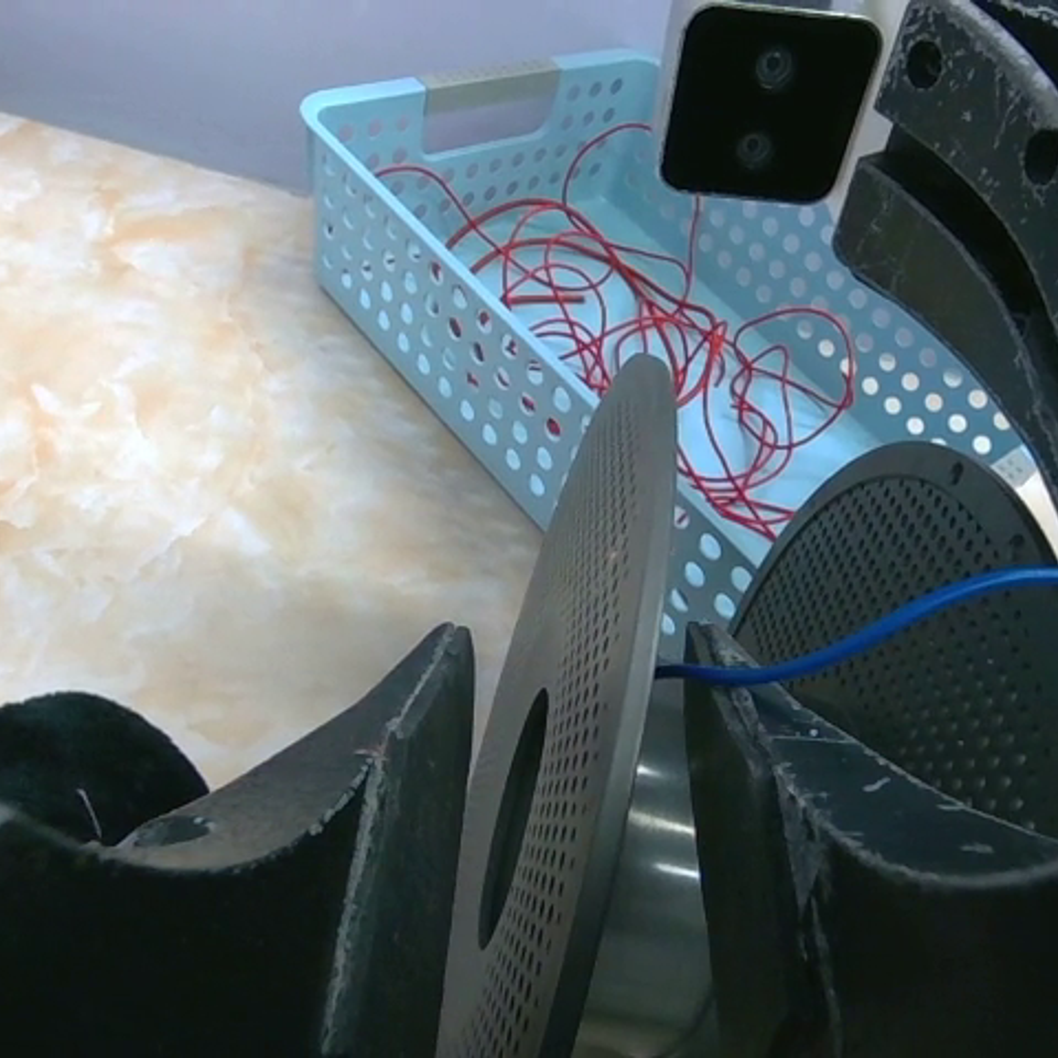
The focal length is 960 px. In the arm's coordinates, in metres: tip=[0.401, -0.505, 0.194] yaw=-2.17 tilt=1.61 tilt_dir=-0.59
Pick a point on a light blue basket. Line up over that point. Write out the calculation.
Light blue basket: pixel (446, 287)
Where the gripper would land: (579, 652)
Error right in the image ≈ -0.033 m
Error up in the image ≈ 0.220 m
Image right, in the arm's axes = (cos(yaw), sin(yaw)) = (cos(-2.17), sin(-2.17)) = (-0.564, -0.826)
Image up, in the arm's axes = (-sin(yaw), cos(yaw)) = (0.826, -0.564)
Move = error right * image right + error up * image up = -0.033 * (-0.564, -0.826) + 0.220 * (0.826, -0.564) = (0.200, -0.097) m
New position = tip + move = (0.401, -0.505) + (0.200, -0.097) = (0.601, -0.602) m
Distance to move = sqrt(0.200^2 + (-0.097)^2) = 0.222 m
Already lined up (within 0.02 m)? 0.222 >= 0.02, so no
